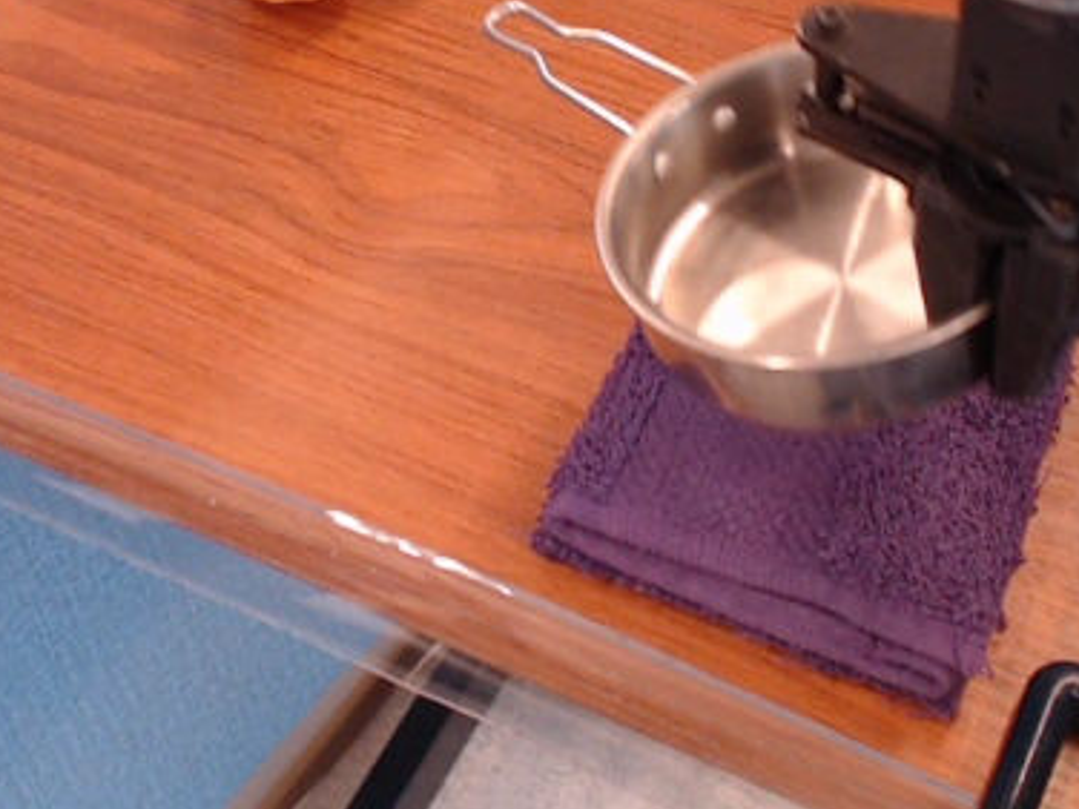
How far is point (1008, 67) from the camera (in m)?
0.291
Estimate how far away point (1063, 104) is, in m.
0.288
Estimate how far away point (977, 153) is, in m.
0.309
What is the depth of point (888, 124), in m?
0.337
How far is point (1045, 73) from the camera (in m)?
0.286
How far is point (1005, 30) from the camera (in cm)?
28.6
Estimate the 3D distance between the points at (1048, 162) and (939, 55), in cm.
3.4
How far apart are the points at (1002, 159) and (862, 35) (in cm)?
4.0
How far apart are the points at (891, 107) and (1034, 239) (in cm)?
3.8
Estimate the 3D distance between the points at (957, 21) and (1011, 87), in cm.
3.8
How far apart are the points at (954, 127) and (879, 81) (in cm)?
1.8
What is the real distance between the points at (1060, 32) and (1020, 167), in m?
0.032
